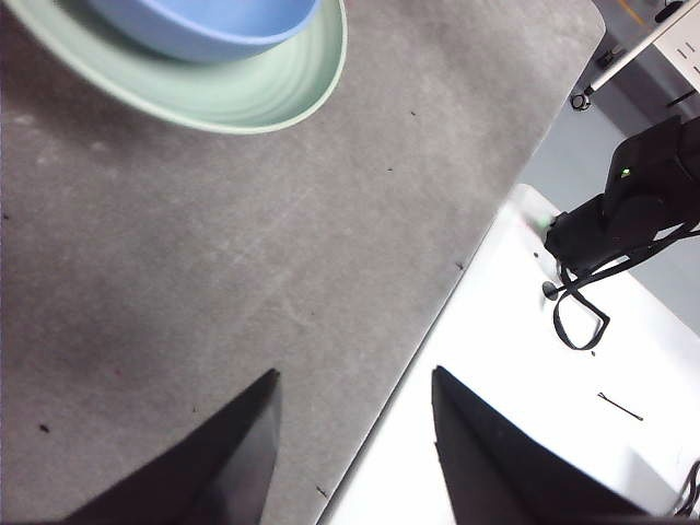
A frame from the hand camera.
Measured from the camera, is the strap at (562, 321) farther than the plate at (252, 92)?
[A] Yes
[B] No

A

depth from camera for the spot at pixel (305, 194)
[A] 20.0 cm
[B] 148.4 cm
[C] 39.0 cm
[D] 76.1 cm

C

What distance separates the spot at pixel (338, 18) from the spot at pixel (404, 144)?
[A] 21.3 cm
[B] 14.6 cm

B

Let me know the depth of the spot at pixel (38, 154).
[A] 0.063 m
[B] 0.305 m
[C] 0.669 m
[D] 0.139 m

B

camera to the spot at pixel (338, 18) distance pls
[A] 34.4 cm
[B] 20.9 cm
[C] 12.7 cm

A

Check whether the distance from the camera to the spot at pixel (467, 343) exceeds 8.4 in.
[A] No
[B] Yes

B

